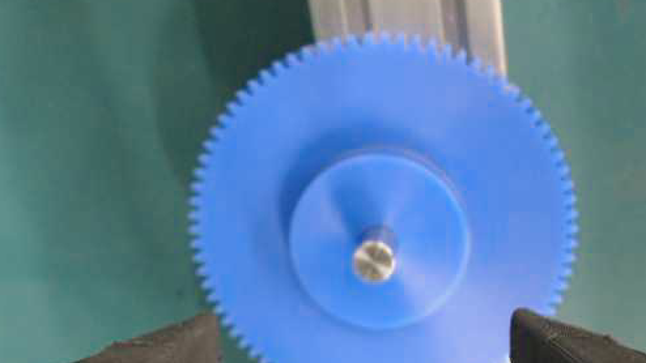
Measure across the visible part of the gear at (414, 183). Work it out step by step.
Physical size ~ 11.2 cm
Opposite edges: (249, 349), (512, 86)
Apparent size = sqrt((512 - 249)**2 + (349 - 86)**2) = 372 px
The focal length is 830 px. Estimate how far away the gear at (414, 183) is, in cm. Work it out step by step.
Distance = focal length * physical size / apparent size = 830 * 11.2 / 372 = 25.0 cm
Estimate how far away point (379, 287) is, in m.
0.240
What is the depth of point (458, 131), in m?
0.233
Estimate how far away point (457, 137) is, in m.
0.233
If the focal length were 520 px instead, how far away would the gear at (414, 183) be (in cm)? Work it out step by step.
Distance = focal length * physical size / apparent size = 520 * 11.2 / 372 = 15.7 cm
